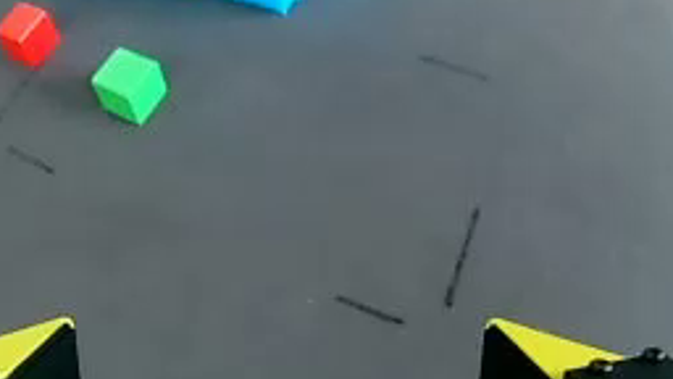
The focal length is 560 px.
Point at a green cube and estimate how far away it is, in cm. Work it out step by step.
Location: (132, 88)
Endpoints: (108, 111), (151, 58)
Size in the image = √((151 - 108)² + (111 - 58)²) = 68 px
Physical size ≈ 4.2 cm
Depth = focal length × physical size / size in the image = 560 × 4.2 / 68 = 34.6 cm
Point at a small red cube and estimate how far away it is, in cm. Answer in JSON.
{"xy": [27, 35], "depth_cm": 34.6}
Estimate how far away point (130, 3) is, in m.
0.39
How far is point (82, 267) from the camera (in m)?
0.28
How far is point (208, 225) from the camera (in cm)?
29.5
